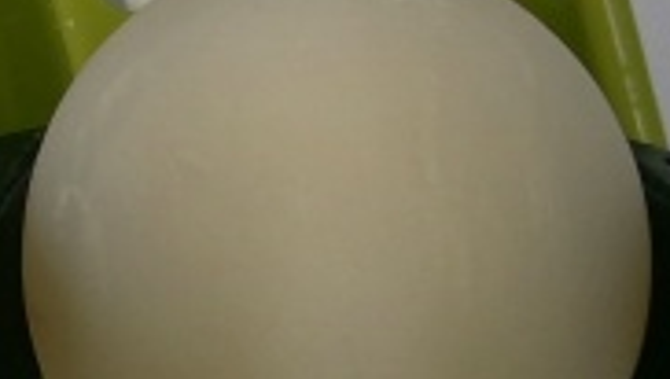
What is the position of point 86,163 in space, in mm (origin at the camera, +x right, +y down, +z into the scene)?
(-23, -2, 73)

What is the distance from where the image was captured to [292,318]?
0.241ft

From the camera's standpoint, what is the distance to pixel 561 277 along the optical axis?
0.079 m

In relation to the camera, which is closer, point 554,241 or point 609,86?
point 554,241

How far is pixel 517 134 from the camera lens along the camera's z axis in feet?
0.249

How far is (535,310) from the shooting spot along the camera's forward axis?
0.078m

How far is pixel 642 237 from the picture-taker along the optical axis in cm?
8.4

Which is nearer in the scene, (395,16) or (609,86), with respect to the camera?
(395,16)

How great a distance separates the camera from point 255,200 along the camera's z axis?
7.2 centimetres

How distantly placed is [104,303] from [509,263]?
3.8 cm

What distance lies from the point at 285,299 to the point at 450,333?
0.60 inches

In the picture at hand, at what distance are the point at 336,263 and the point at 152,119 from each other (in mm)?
21

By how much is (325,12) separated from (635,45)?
5.2cm

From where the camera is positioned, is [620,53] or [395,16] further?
[620,53]

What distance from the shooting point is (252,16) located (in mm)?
73

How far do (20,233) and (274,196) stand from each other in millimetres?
27

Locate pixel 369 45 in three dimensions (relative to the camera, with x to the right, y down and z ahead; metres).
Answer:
(0.003, -0.013, 0.073)

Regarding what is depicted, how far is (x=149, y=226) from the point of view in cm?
7.3

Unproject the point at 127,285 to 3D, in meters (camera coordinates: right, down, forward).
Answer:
(-0.019, 0.009, 0.074)

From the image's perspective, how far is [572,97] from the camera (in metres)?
0.078
